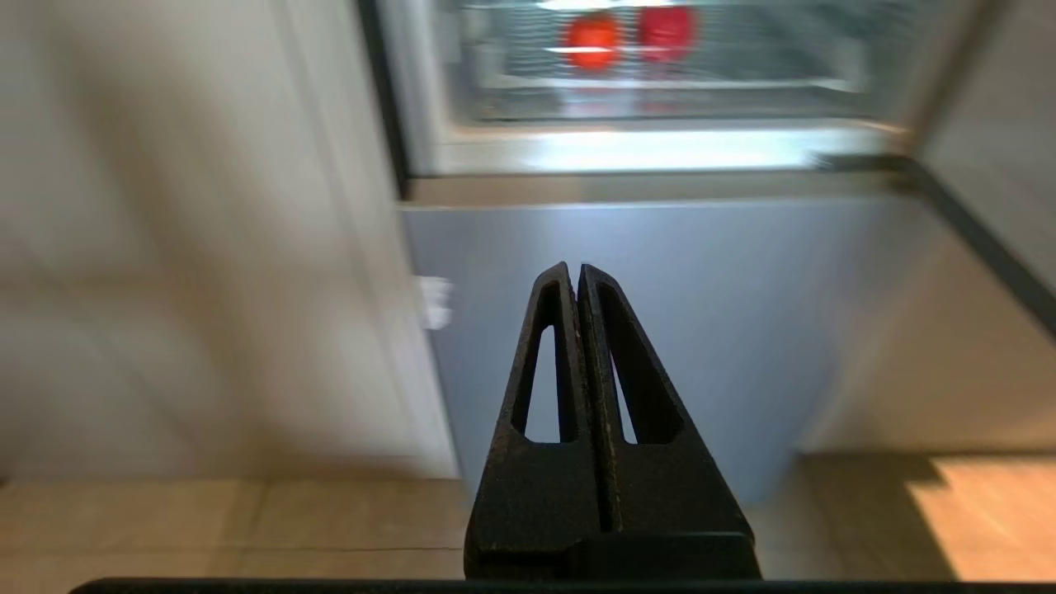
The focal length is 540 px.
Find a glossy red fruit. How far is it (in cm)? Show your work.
Position in the image: (672, 31)
Endpoints: (638, 33), (695, 33)
Span in the image = 695 − 638 = 57 px
True span ≈ 6.7 cm
Distance = focal length × true span / span in the image = 540 × 6.7 / 57 = 63.5 cm
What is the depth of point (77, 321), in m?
0.839
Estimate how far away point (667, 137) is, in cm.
60.8
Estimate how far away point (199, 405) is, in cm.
100.3
